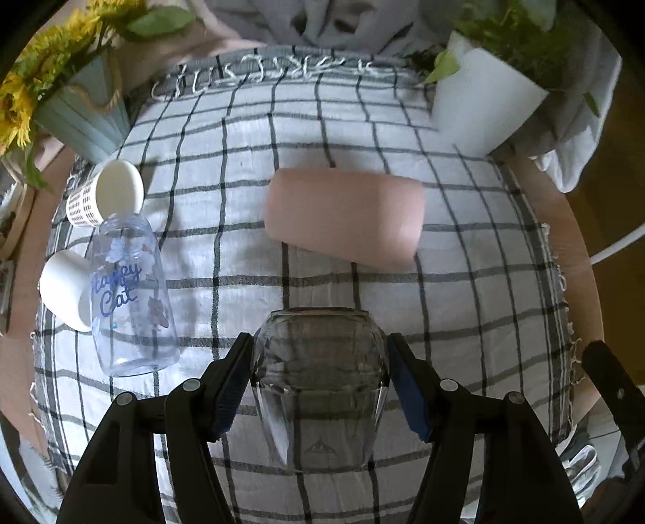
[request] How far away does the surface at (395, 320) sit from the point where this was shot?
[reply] 8 in
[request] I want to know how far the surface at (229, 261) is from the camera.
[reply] 8 in
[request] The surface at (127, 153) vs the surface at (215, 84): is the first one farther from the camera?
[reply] No
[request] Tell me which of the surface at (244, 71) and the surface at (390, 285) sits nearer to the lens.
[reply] The surface at (390, 285)
